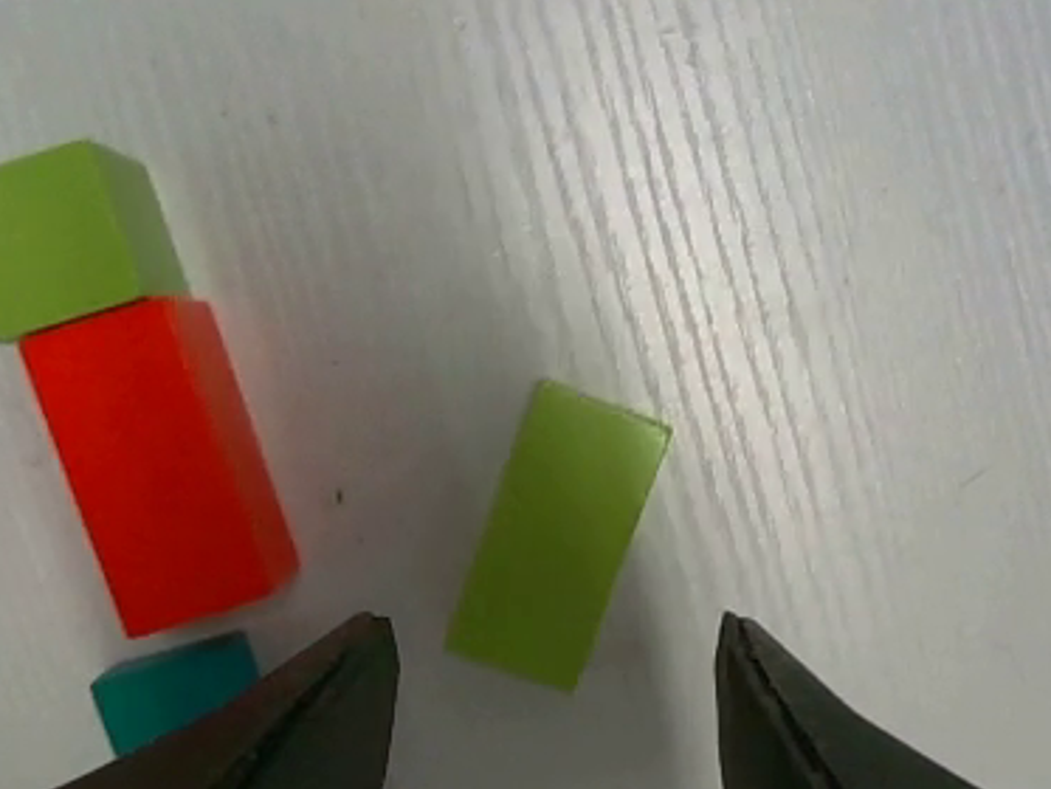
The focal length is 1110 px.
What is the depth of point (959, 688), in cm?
21.0
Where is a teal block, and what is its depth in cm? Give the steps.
Location: (153, 694)
Endpoints: (103, 716), (252, 656)
Size in pixels = √((252 − 103)² + (716 − 656)²) = 161 px
Physical size ≈ 2.7 cm
Distance = focal length × physical size ÷ size in pixels = 1110 × 2.7 ÷ 161 = 18.6 cm
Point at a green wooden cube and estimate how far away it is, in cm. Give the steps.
Location: (57, 235)
Endpoints: (34, 156), (83, 318)
Size in pixels = √((83 − 34)² + (318 − 156)²) = 169 px
Physical size ≈ 2.5 cm
Distance = focal length × physical size ÷ size in pixels = 1110 × 2.5 ÷ 169 = 16.4 cm
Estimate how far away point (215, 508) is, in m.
0.174
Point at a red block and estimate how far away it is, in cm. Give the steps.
Location: (139, 398)
Endpoints: (108, 310), (215, 612)
Size in pixels = √((215 − 108)² + (612 − 310)²) = 320 px
Physical size ≈ 5.0 cm
Distance = focal length × physical size ÷ size in pixels = 1110 × 5.0 ÷ 320 = 17.3 cm
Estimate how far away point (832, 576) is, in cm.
20.5
